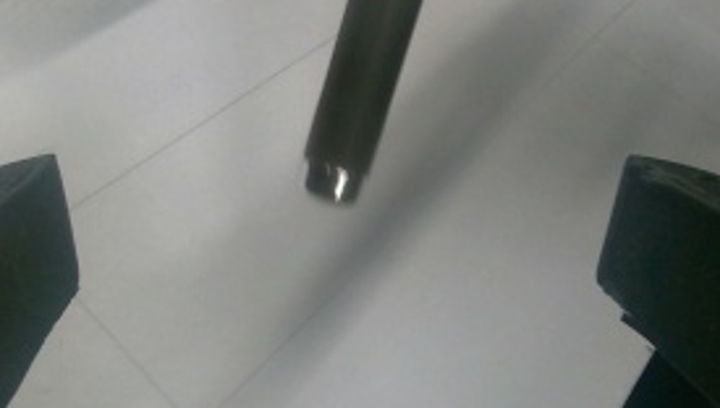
### How far into the scene is the surface at [268, 247], counting from the camera? I need it in inches.
8.7

### How much distance separates the camera from the surface at [582, 346]? I need it in inches.
9.3

### Find the real distance, not the image one, between the surface at [378, 398] and the surface at [629, 236]. I need it in inches.
5.2

### Which one is more in the foreground, the surface at [629, 236] or the surface at [19, 30]?
surface at [629, 236]

### How far off is the surface at [205, 215] from the surface at [268, 247]? I need it in inches.
1.1

### What distance is the surface at [378, 398] from the camera at? I need it in inches.
7.9

